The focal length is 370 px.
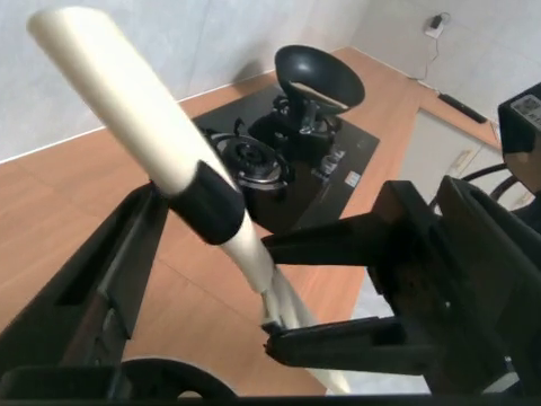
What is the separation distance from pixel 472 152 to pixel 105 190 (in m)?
1.98

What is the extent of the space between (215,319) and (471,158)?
1955 mm

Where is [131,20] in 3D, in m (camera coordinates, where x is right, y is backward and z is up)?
(-0.206, -0.542, 0.271)

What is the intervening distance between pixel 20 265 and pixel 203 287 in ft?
0.76

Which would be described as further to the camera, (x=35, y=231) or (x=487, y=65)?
(x=487, y=65)

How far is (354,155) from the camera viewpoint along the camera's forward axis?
3.300 feet

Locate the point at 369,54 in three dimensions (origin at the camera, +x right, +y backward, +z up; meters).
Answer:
(0.496, -1.803, 0.741)

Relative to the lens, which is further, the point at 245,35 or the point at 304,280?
the point at 245,35

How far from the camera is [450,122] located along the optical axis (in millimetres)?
1816

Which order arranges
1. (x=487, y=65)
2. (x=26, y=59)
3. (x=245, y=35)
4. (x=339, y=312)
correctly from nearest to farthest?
(x=26, y=59)
(x=339, y=312)
(x=245, y=35)
(x=487, y=65)

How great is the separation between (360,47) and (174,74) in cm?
136.0

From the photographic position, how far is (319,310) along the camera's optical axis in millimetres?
589

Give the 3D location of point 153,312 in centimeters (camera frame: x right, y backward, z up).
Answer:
(-15.0, -47.1, -14.2)

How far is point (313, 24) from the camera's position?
1.21m

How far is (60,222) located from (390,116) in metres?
1.17

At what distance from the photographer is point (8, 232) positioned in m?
0.47

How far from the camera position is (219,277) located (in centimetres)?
56.1

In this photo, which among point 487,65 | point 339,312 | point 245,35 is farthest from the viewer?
point 487,65

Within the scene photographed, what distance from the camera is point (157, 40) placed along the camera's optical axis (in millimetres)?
612

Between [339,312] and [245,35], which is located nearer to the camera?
[339,312]

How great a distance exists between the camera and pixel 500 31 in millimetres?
1590

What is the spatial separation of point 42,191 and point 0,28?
0.22m

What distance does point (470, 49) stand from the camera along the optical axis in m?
1.66
